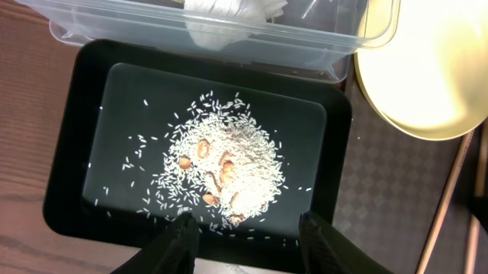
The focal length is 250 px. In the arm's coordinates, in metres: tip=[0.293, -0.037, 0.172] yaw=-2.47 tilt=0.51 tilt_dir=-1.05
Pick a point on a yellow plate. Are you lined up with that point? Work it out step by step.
Yellow plate: at (422, 74)
Spot straight below the gripper: (231, 176)
Gap right in the image ≈ 0.221 m
Gap up in the image ≈ 0.119 m
Image right, in the arm's axes = (cos(yaw), sin(yaw)) = (cos(-2.47), sin(-2.47)) = (-0.783, -0.622)
Image up, in the arm's axes = (-sin(yaw), cos(yaw)) = (0.622, -0.783)
Move = gap right × image right + gap up × image up = 0.221 × (-0.783, -0.622) + 0.119 × (0.622, -0.783) = (-0.099, -0.231) m
Target = tip + move = (0.293, -0.037) + (-0.099, -0.231) = (0.194, -0.268) m
Distance to move = √((-0.099)² + (-0.231)²) = 0.251 m
Lined up (within 0.02 m)? 0.251 ≥ 0.02, so no
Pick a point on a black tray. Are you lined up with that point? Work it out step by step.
Black tray: at (126, 74)
Spot straight below the gripper: (231, 176)
Gap right in the image ≈ -0.116 m
Gap up in the image ≈ 0.108 m
Image right, in the arm's axes = (cos(yaw), sin(yaw)) = (cos(-2.47), sin(-2.47)) = (-0.783, -0.622)
Image up, in the arm's axes = (-sin(yaw), cos(yaw)) = (0.622, -0.783)
Move = gap right × image right + gap up × image up = -0.116 × (-0.783, -0.622) + 0.108 × (0.622, -0.783) = (0.158, -0.012) m
Target = tip + move = (0.293, -0.037) + (0.158, -0.012) = (0.451, -0.049) m
Distance to move = √(0.158² + (-0.012)²) = 0.158 m
Lined up (within 0.02 m)? 0.158 ≥ 0.02, so no
